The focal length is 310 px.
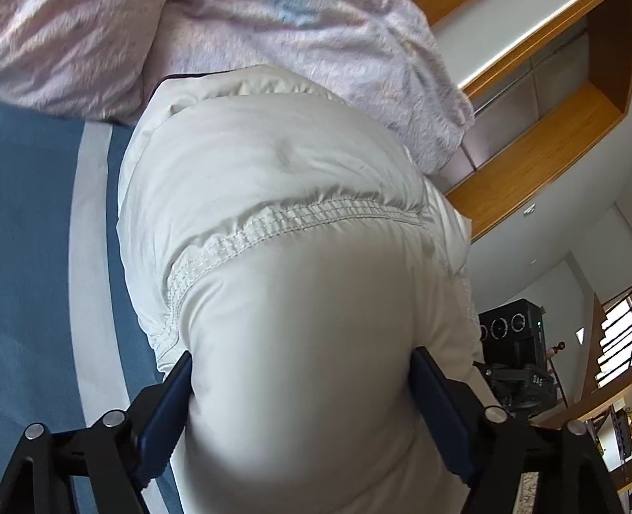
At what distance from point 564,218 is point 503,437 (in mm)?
2499

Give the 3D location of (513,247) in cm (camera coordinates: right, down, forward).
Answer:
(133.5, -7.8, 179.3)

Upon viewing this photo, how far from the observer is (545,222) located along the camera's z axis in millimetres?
1638

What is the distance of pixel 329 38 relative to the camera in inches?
11.34

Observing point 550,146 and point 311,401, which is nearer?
point 311,401

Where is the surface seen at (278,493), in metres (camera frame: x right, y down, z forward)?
(-0.011, 0.072, 0.074)

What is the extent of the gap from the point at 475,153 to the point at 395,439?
1557mm

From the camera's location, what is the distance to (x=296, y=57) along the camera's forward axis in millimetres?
298

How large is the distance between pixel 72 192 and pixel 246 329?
7.34 inches

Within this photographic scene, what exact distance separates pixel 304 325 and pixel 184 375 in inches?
1.70

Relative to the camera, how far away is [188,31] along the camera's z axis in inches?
8.78

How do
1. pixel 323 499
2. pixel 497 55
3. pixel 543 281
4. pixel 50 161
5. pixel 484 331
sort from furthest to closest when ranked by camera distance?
pixel 543 281 → pixel 497 55 → pixel 484 331 → pixel 50 161 → pixel 323 499

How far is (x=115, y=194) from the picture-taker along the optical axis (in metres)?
0.198

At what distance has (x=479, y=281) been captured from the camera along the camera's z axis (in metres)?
2.164

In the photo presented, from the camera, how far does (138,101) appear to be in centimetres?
23.0

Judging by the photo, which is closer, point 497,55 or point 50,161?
point 50,161

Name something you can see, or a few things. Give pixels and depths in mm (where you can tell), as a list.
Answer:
- crumpled pink quilt (107, 20)
- stand (515, 347): 256 mm
- puffy off-white padded jacket (288, 227)

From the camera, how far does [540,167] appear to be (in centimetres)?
119.1
